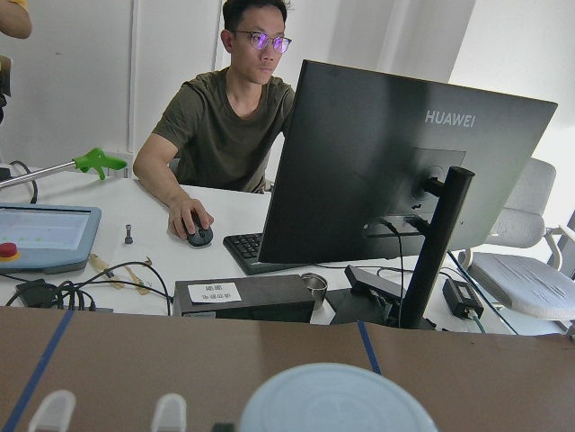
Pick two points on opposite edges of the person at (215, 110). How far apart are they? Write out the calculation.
Actual size ≈ 35.1 cm
Edge pixels: (179, 89), (272, 143)
Size in pixels = sqrt((272 - 179)^2 + (143 - 89)^2) = 108 px
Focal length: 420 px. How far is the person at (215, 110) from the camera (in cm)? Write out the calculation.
Distance = focal length * actual size / size in pixels = 420 * 35.1 / 108 = 136.5 cm
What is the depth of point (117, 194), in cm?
107.5
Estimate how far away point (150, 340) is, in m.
0.517
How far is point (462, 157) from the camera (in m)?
0.700
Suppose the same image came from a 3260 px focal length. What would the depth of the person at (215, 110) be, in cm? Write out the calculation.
Distance = focal length * actual size / size in pixels = 3260 * 35.1 / 108 = 1059.5 cm
